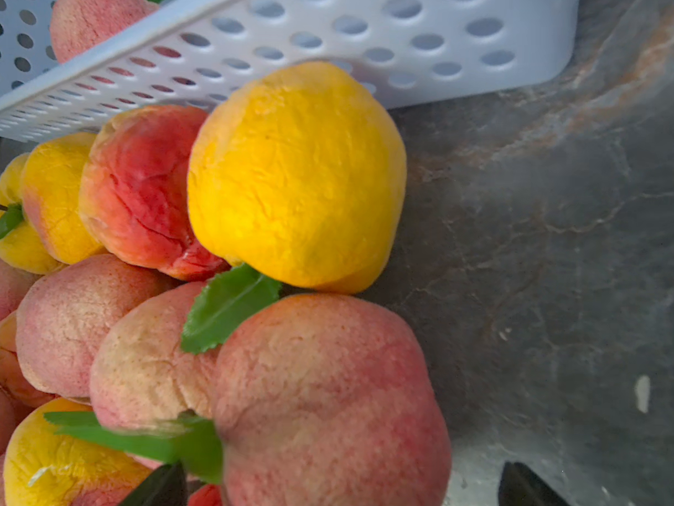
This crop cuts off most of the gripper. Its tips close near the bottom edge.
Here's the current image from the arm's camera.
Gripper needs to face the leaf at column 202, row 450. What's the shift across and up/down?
Shift 1.4 inches to the left and 0.4 inches up.
